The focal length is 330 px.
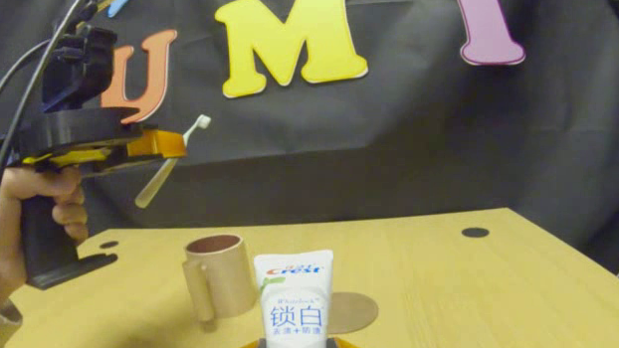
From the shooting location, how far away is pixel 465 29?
56.4 centimetres

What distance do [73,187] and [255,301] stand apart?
0.29 metres

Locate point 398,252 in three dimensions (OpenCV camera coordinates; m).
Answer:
(0.152, 0.149, 0.510)

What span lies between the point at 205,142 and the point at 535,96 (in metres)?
0.79

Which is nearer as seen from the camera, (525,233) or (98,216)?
(525,233)

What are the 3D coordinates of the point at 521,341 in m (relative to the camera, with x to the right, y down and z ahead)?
(0.214, 0.182, 0.220)

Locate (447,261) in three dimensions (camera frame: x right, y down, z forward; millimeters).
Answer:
(215, 149, 443)

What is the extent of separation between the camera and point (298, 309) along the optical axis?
12.2cm

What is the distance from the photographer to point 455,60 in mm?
590

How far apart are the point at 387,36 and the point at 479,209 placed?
486mm

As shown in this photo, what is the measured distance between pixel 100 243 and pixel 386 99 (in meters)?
0.83

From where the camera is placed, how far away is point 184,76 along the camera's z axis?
76.4 centimetres

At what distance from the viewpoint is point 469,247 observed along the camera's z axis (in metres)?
0.48

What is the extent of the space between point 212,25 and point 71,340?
0.84 meters

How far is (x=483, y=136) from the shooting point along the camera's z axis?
61.2 centimetres

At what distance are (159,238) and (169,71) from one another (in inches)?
20.11

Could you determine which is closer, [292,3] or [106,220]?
[292,3]

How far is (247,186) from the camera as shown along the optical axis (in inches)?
29.44

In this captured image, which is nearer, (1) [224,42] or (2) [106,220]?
(1) [224,42]

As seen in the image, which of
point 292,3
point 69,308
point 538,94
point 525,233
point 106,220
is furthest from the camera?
point 106,220

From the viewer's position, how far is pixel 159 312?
362mm

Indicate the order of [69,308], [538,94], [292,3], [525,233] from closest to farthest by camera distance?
[69,308] → [525,233] → [538,94] → [292,3]

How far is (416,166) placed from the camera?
66.2cm
